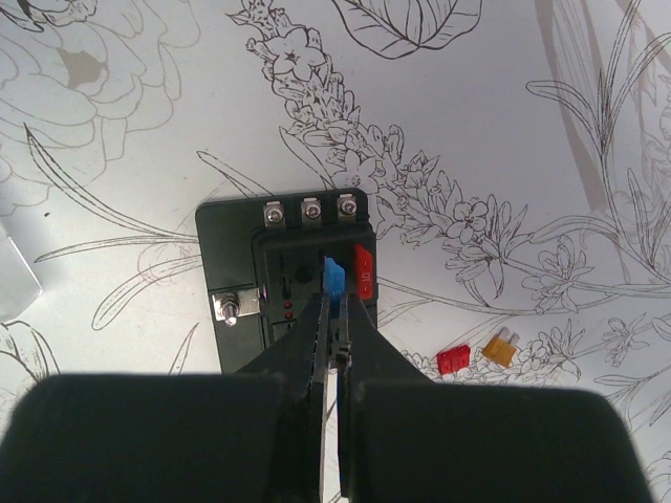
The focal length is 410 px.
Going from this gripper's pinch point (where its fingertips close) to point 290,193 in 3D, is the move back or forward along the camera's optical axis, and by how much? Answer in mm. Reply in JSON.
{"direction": "forward", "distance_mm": 21}

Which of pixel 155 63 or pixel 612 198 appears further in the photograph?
pixel 612 198

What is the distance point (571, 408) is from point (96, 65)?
164mm

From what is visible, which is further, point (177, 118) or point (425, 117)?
point (425, 117)

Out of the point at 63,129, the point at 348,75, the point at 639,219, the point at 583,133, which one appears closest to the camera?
the point at 63,129

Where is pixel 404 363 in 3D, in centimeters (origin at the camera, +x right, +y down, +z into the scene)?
(1.3, 2.3, 8.5)

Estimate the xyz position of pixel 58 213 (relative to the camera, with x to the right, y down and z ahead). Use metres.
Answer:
(-0.102, -0.015, 0.149)

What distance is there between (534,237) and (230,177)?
0.507 ft

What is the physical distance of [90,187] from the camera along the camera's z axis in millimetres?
149

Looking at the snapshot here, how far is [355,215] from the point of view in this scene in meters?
0.175

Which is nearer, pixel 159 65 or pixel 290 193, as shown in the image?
pixel 159 65

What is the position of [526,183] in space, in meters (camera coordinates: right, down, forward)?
(0.092, -0.034, 0.201)

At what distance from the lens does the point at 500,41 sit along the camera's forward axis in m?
0.175

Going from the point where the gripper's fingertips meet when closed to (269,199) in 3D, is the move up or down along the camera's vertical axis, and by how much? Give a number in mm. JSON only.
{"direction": "up", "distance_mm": 40}

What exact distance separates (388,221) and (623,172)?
13.5 centimetres

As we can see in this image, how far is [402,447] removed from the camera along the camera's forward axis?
0.102 ft

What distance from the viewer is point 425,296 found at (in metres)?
0.206

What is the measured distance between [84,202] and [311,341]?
0.360 ft

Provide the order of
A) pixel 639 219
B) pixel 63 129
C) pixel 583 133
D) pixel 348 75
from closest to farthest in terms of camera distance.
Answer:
pixel 63 129 < pixel 348 75 < pixel 583 133 < pixel 639 219

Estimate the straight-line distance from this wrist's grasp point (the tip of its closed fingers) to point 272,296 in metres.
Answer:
0.025

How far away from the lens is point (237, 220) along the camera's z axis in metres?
0.162

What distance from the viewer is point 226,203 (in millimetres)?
160

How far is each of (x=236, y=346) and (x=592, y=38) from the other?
0.213 metres

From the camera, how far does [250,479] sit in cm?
3.2

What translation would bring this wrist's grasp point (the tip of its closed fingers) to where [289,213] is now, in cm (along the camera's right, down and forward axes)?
(-1.4, -3.4, 1.8)

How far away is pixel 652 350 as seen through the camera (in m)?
0.271

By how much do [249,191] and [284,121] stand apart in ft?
0.102
